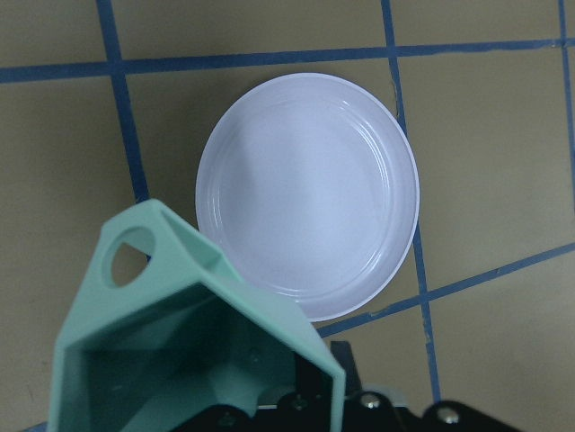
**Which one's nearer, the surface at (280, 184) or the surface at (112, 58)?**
The surface at (112, 58)

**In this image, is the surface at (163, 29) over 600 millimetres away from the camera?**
No

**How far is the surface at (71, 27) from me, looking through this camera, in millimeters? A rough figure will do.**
286 millimetres

